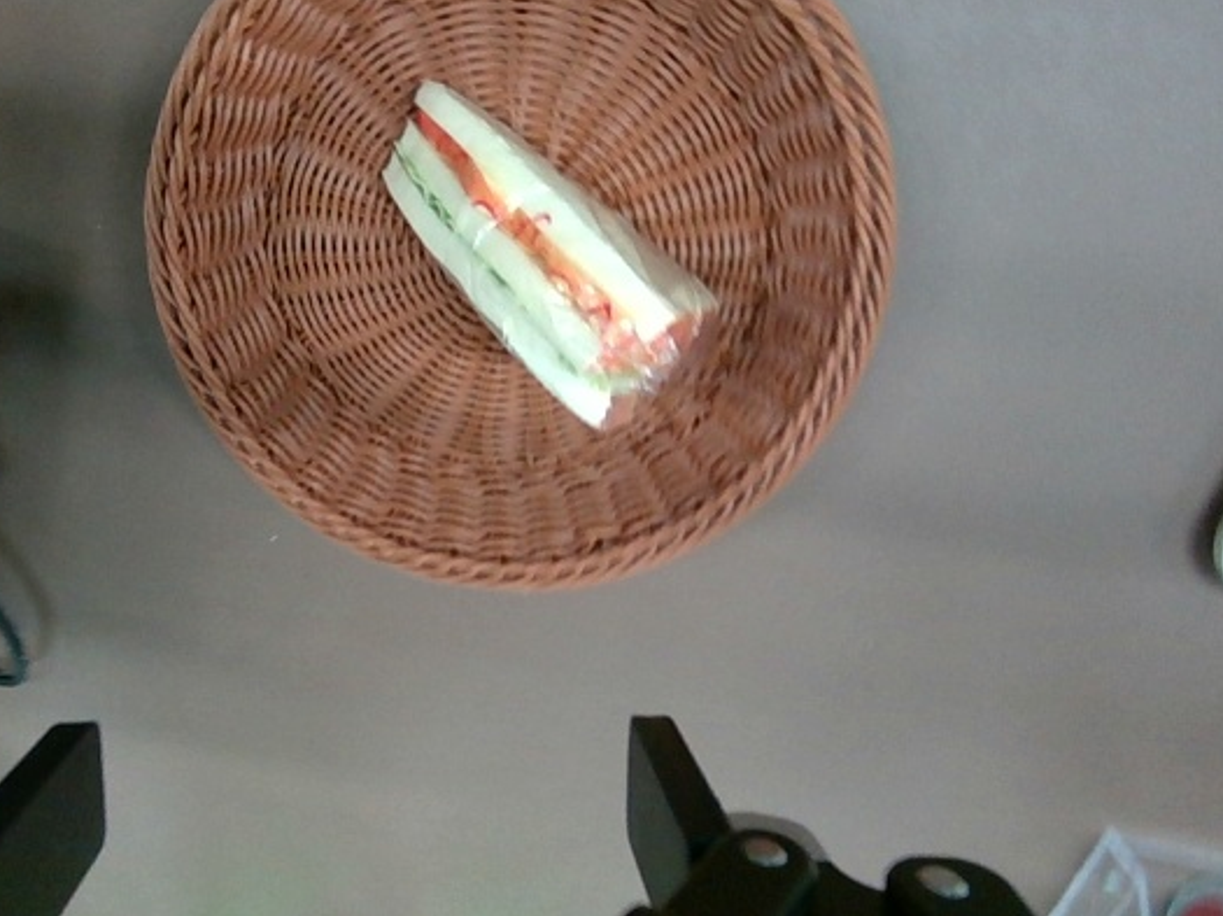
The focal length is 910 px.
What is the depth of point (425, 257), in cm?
39.5
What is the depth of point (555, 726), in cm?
51.0
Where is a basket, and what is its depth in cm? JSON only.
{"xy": [301, 374], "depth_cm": 41.4}
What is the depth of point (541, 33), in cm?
36.6
